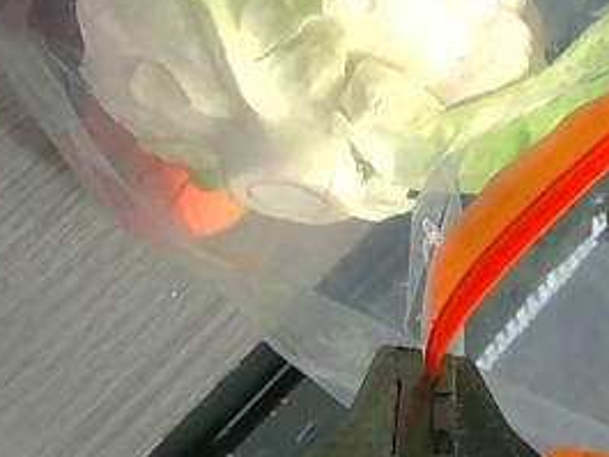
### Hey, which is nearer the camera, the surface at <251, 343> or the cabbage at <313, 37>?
Pretty sure it's the cabbage at <313, 37>.

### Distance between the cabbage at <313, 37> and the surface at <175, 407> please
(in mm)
~254 millimeters

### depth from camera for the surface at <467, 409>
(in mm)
Around 107 millimeters.

